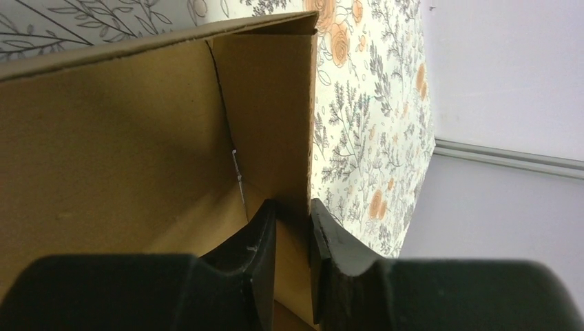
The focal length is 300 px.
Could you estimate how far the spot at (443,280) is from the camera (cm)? 3.2 centimeters
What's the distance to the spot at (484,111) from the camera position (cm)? 53.4 centimeters
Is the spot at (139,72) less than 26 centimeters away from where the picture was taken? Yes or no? Yes
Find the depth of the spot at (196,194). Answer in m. 0.142 meters
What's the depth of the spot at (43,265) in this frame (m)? 0.034 meters
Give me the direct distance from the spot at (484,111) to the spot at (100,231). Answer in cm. 60.7 centimeters
